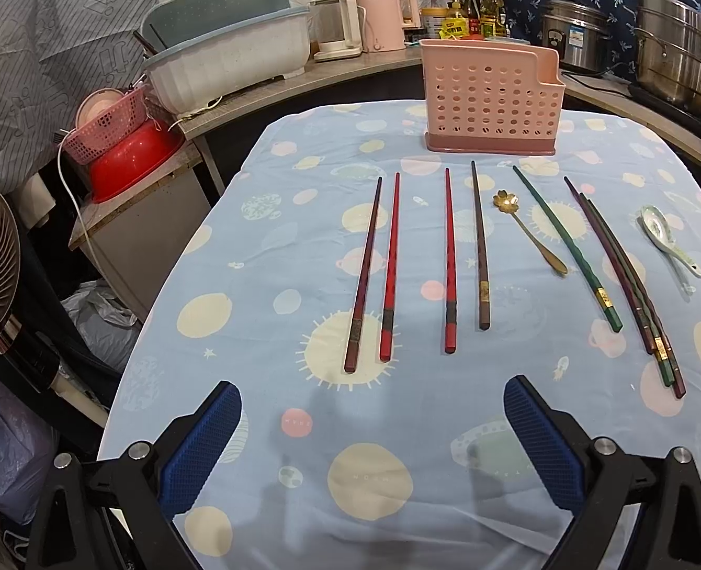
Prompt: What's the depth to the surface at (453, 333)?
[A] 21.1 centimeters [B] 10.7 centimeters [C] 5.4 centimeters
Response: [A] 21.1 centimeters

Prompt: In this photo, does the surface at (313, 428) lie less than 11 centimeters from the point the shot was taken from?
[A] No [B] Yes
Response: [A] No

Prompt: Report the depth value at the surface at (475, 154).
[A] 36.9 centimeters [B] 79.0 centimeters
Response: [A] 36.9 centimeters

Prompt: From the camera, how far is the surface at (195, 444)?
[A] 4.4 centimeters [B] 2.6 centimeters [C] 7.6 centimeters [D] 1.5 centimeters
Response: [C] 7.6 centimeters

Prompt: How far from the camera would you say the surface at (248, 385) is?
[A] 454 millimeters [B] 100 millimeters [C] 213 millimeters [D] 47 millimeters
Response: [C] 213 millimeters

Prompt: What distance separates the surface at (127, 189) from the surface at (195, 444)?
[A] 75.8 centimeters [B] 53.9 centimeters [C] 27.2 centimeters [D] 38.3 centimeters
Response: [A] 75.8 centimeters

